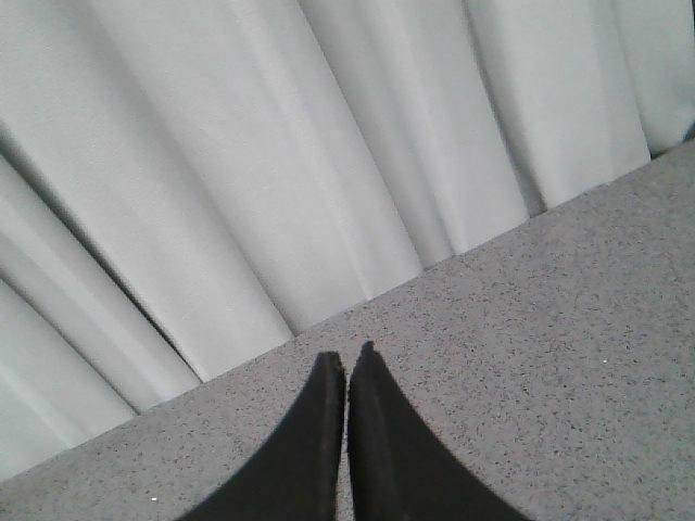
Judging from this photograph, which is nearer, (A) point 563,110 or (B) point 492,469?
(B) point 492,469

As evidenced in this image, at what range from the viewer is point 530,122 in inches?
21.31

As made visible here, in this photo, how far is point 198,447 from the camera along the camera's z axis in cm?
48.9

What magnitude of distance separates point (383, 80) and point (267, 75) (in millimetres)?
107

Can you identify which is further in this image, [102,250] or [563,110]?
[563,110]

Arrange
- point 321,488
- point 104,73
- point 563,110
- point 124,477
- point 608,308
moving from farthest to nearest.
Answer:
1. point 563,110
2. point 124,477
3. point 608,308
4. point 104,73
5. point 321,488

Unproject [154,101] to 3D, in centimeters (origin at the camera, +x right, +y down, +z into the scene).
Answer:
(-16.2, -11.5, 45.2)

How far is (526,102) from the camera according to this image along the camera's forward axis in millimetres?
531

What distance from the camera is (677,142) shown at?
62.7cm

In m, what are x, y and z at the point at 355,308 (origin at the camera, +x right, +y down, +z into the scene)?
(0.008, 0.075, 0.571)

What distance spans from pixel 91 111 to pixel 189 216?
113 mm

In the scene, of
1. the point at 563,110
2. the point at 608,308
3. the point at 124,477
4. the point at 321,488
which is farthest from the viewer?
the point at 563,110

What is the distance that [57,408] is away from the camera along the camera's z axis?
0.520 meters

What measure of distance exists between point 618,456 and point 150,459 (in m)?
0.391

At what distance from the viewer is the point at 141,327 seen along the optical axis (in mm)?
508

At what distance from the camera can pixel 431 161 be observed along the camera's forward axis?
1.696ft

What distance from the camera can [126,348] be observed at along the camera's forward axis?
0.513 meters

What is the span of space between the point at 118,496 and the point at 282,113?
365 millimetres

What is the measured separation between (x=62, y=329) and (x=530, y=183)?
493 mm

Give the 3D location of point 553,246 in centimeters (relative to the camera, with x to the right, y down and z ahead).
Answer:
(20.6, 0.8, 54.2)

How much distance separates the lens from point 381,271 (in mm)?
557

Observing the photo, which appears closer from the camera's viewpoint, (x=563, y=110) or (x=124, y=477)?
(x=124, y=477)

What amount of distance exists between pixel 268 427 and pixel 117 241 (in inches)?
8.23
